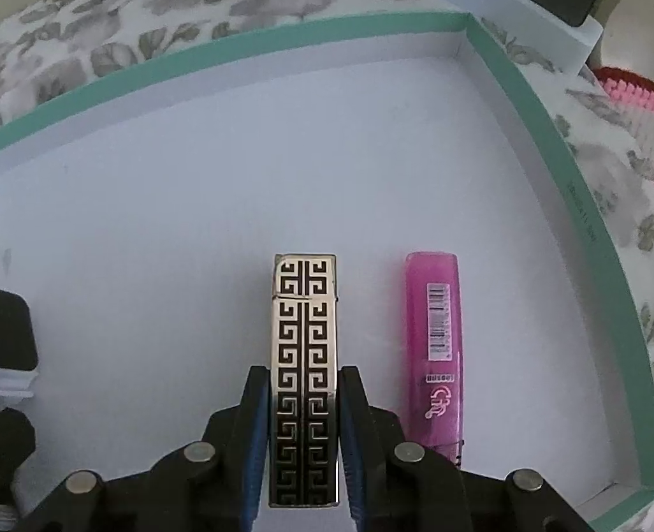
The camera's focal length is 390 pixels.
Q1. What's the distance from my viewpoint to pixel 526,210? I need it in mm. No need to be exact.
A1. 154 millimeters, roughly.

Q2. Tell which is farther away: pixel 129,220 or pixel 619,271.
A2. pixel 129,220

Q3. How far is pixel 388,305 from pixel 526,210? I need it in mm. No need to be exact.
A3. approx 76 millimeters

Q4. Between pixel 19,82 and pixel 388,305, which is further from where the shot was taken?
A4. That's pixel 19,82.

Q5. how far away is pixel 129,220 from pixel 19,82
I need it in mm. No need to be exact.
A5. Around 185 millimeters.

